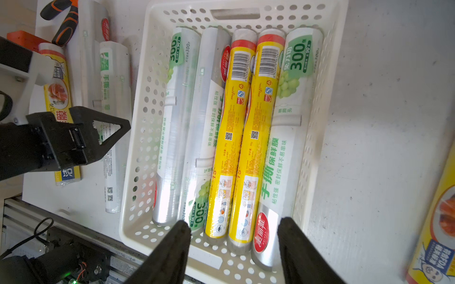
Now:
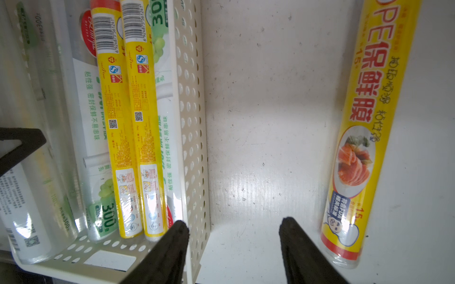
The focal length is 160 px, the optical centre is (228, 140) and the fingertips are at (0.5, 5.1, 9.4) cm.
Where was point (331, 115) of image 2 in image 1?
[428, 168]
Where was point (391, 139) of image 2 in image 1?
out of view
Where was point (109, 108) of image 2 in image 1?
[229, 123]
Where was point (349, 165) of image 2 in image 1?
out of view
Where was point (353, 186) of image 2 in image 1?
out of view
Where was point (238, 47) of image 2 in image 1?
[345, 94]
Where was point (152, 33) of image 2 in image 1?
[286, 74]
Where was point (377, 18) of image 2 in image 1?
out of view
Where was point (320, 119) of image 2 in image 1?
[417, 170]
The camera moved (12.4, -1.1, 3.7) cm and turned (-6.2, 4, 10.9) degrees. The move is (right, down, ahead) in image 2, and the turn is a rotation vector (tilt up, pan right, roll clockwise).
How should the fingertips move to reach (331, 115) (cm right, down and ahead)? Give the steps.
In image 1: (428, 168)
Lens distortion: small
Without the rotation = (428, 168) rotated by (6.2, -4, -10.9) degrees = (402, 115)
Shift in x = 402 - 331 = 71 px
Pixels from centre = 402 - 228 = 174 px
Depth = (focal length * move right - pixels from centre * move ahead) / shift = (160 * 12.4 - 174 * 3.7) / 71 = (1984 - 643.8) / 71 = 1340.2 / 71 = 18.9 cm
Right of the camera ≈ 12.2 cm
Down from the camera ≈ -2.7 cm
Offset = (right, down, depth) - fingertips = (12.2, -2.7, 18.9) - (0.5, 5.1, 9.4) = (11.7, -7.8, 9.5) cm
Between the fingers? no
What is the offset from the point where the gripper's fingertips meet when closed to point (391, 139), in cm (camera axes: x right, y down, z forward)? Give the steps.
In image 1: out of view, so can't triangulate
Depth ≈ 18.0 cm
Right of the camera = (x - centre x) * depth / focal length = (391 - 228) * 18.0 / 160 = 18.3 cm
Down from the camera = (y - centre y) * depth / focal length = (139 - 140) * 18.0 / 160 = -0.1 cm
Offset = (right, down, depth) - fingertips = (18.3, -0.1, 18.0) - (0.5, 5.1, 9.4) = (17.8, -5.2, 8.6) cm
Between the fingers? no
